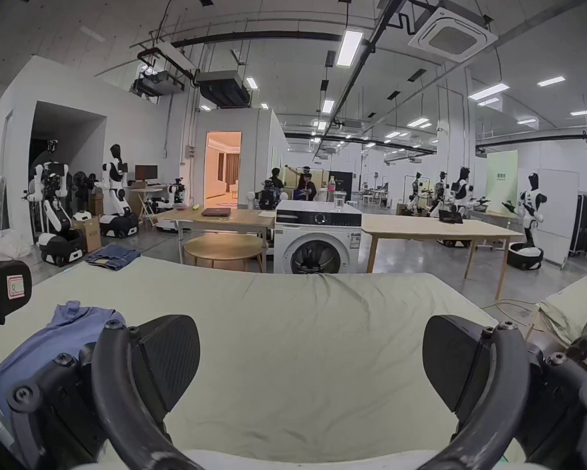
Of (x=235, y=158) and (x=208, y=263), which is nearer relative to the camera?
(x=208, y=263)

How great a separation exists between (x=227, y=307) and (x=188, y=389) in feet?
1.274

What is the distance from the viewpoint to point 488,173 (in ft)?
11.785

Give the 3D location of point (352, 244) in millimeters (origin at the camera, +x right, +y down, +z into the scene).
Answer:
(403, 70, 1467)

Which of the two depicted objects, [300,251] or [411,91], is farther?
[411,91]

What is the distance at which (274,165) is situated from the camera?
22.656ft

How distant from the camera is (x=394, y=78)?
5986mm

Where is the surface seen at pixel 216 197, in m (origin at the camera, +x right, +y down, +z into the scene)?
(-2.537, -1.168, 6.844)

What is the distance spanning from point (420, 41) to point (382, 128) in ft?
18.264

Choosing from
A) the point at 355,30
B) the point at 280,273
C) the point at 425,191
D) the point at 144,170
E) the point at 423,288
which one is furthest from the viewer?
the point at 425,191

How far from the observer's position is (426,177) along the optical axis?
600.2 cm

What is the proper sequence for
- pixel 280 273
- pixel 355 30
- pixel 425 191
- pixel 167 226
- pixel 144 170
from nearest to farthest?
pixel 280 273 → pixel 355 30 → pixel 167 226 → pixel 144 170 → pixel 425 191

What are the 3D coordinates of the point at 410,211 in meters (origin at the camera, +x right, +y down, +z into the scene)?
(3.437, -0.635, 5.851)

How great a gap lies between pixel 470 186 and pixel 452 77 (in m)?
4.377

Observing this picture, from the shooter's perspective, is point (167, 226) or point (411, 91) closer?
point (167, 226)

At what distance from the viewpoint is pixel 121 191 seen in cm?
299.6

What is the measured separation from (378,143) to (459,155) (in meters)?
2.875

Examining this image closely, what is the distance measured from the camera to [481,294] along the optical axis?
1.774 meters

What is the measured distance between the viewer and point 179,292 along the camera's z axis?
2.707 feet

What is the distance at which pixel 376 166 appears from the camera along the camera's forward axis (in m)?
7.160

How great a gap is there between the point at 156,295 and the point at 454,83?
26.492 ft

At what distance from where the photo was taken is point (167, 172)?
17.755 feet

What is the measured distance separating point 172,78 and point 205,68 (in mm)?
1353
